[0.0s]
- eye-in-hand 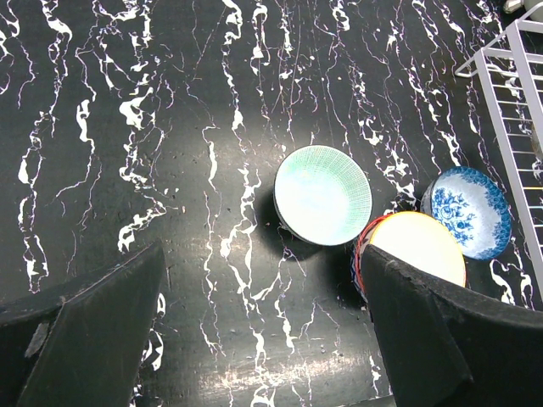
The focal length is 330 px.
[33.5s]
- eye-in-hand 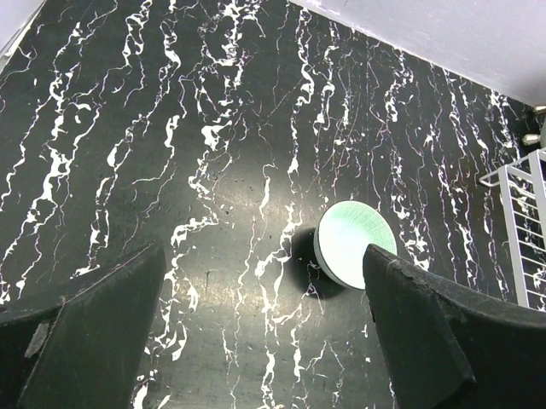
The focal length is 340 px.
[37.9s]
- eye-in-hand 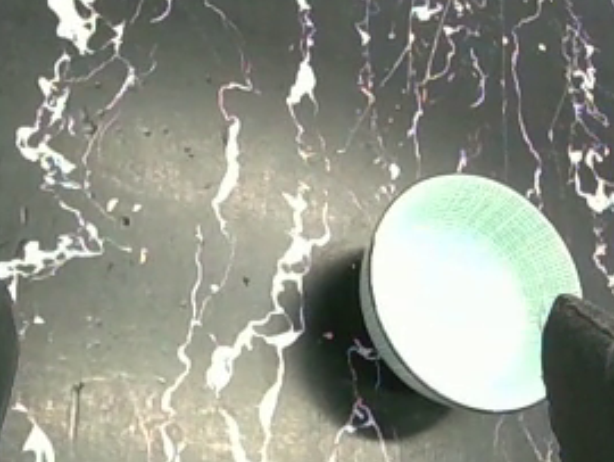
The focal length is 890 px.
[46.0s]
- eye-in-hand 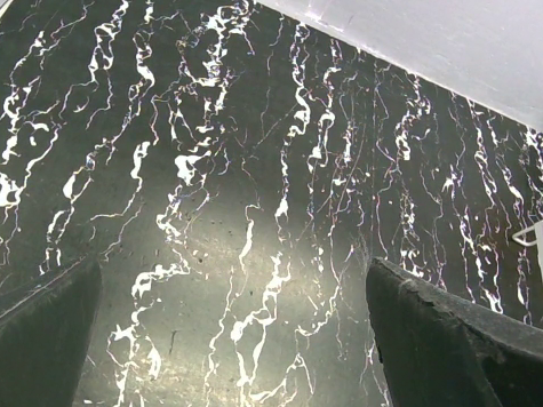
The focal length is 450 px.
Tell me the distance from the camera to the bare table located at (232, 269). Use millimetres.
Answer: Roughly 477 mm.
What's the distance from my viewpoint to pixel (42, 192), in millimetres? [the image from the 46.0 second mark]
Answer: Roughly 428 mm.
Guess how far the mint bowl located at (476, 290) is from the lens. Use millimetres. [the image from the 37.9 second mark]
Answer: Roughly 446 mm.
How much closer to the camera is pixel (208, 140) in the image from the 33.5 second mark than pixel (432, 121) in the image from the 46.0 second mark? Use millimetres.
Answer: 292 mm.
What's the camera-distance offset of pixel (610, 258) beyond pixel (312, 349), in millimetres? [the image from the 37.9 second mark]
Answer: Roughly 85 mm.
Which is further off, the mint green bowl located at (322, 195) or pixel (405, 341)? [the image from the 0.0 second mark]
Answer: The mint green bowl located at (322, 195).
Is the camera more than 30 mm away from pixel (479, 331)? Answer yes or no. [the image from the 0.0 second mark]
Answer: Yes.
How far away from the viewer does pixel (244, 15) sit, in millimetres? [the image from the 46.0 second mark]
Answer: Roughly 679 mm.
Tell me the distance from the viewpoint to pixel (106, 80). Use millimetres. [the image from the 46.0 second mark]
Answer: Roughly 522 mm.
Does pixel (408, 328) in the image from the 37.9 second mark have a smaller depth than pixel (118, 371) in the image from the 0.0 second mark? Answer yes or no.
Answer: No.
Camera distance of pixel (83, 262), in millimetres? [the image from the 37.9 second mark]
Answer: Roughly 405 mm.
